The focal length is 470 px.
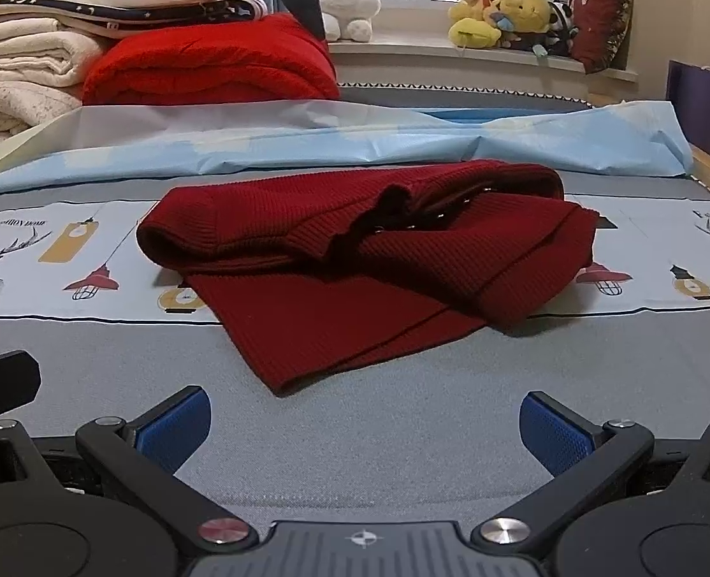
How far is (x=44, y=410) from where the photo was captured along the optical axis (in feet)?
1.176

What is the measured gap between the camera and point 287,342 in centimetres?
43.0

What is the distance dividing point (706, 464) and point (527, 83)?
154.2 centimetres

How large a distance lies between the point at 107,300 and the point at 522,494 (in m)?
0.465

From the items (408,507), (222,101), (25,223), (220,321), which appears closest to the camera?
(408,507)

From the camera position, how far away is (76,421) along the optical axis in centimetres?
35.2

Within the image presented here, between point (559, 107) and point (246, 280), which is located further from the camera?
point (559, 107)

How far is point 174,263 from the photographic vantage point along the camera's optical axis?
51.9cm

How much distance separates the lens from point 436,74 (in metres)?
1.366

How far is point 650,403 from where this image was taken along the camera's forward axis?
35.8 cm

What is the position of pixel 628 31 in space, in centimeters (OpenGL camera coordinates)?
(88.8, 83.5, -121.0)

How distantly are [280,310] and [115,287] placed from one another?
0.718 feet

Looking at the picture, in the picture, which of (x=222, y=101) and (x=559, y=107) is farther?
(x=559, y=107)

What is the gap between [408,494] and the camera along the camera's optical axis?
30.6 centimetres

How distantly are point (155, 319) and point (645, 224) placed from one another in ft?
2.276

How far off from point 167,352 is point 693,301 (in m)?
0.593

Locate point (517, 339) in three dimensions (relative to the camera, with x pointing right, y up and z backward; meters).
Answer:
(0.154, -0.049, -0.439)

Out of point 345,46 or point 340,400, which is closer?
point 340,400

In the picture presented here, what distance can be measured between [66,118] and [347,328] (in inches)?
33.02

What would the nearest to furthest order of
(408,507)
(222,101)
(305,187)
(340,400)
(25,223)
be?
1. (408,507)
2. (340,400)
3. (305,187)
4. (25,223)
5. (222,101)

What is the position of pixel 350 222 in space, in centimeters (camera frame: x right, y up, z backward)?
(-0.5, 6.8, -49.3)

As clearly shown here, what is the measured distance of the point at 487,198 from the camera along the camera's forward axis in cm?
53.3

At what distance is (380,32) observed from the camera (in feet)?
4.777
